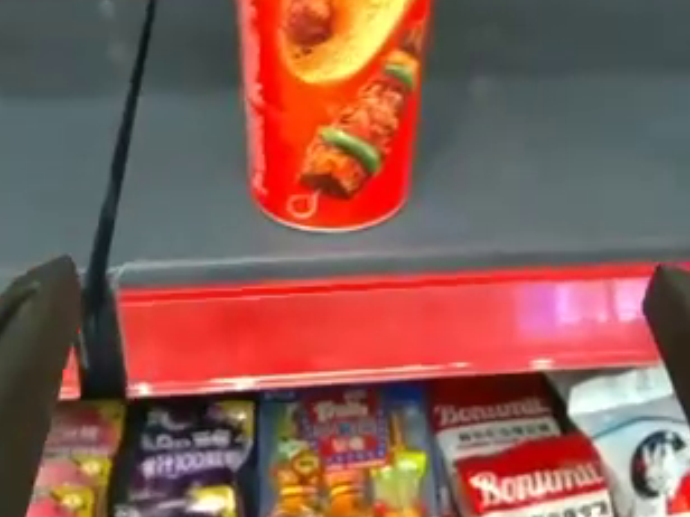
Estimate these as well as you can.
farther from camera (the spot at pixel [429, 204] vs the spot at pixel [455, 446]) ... the spot at pixel [455, 446]
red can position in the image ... [337, 59]
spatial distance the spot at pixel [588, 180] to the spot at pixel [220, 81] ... 7.3 inches
